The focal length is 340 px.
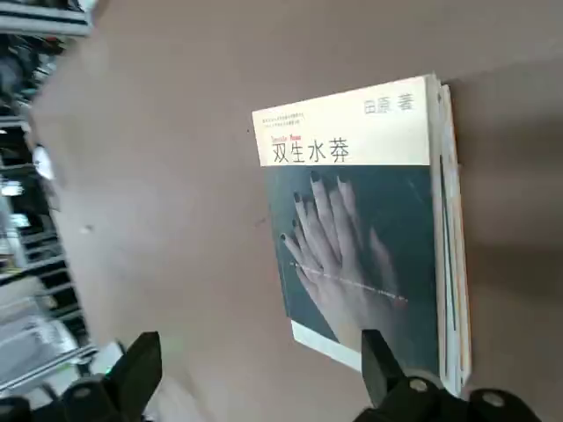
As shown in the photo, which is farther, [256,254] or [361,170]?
[256,254]

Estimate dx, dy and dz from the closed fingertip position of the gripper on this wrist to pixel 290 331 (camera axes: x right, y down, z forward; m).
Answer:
(0.019, 0.101, 0.291)

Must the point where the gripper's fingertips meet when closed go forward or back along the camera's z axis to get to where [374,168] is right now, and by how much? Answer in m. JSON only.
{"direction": "forward", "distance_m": 0.072}

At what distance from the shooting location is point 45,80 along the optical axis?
3.652 feet

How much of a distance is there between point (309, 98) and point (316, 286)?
0.587 feet

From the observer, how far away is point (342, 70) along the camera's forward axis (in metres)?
0.297

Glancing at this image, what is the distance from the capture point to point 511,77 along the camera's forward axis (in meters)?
0.210

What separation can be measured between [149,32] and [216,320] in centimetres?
49.0

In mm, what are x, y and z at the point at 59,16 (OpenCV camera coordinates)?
(-430, -378, 651)

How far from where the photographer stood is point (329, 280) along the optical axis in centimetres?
29.4

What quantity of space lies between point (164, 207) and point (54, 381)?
90.9 cm

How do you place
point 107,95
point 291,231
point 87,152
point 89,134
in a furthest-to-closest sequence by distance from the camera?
1. point 87,152
2. point 89,134
3. point 107,95
4. point 291,231

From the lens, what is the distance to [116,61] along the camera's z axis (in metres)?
0.651

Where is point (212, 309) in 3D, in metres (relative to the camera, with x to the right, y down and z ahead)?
(-0.126, 0.175, 0.610)

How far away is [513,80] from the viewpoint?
210 mm

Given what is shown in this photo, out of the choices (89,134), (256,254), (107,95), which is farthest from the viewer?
(89,134)

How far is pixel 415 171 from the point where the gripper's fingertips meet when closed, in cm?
12.9

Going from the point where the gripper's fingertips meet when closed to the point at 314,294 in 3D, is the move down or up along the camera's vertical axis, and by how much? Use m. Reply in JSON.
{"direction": "down", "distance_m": 0.021}

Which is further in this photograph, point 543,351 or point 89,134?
point 89,134

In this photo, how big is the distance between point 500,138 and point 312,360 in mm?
331

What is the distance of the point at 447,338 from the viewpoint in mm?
236

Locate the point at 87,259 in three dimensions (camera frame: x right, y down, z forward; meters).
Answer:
(-0.772, 0.187, 1.338)

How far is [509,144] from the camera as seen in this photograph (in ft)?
0.719

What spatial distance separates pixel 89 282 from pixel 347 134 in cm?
151.4

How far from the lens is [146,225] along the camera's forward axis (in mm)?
753

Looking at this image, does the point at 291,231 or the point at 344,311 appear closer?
the point at 344,311

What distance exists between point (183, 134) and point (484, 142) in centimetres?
42.4
